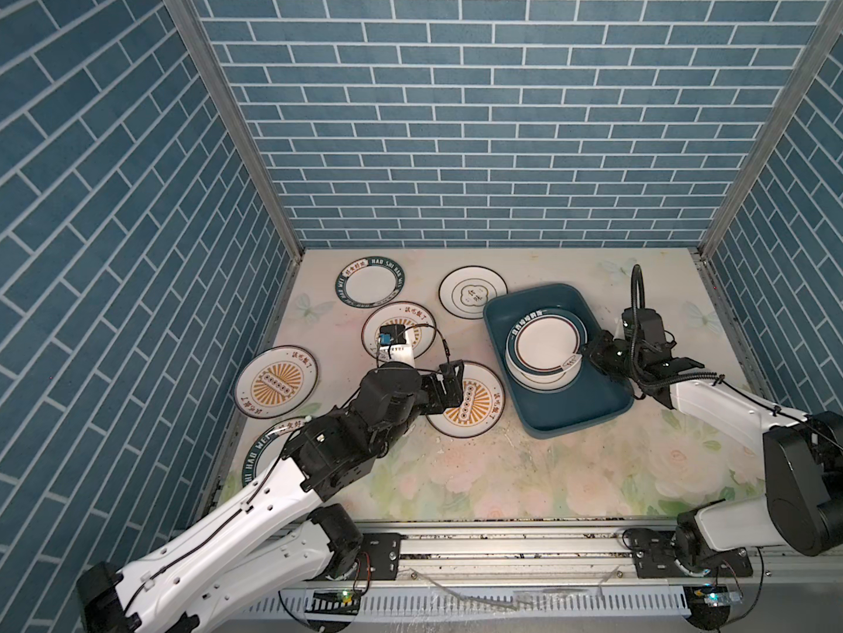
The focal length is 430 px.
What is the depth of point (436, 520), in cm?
81.7
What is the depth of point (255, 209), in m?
1.09
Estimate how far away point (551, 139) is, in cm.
101.4
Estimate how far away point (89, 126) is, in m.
0.62
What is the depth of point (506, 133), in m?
1.00
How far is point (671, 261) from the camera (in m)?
1.23
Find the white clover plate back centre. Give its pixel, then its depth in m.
(464, 291), 1.142 m
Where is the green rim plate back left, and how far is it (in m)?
(367, 281), 1.167 m
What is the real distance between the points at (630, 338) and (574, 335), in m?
0.23
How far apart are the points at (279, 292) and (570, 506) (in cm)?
92.8
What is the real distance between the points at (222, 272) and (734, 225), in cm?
127.3
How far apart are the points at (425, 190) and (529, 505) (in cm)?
78.0
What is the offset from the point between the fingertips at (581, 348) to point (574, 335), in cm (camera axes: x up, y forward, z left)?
2.3, 4.1, 0.7
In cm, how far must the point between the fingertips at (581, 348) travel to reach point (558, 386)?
9.9
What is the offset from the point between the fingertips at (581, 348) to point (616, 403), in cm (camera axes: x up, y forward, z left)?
-12.0, 0.9, -7.8
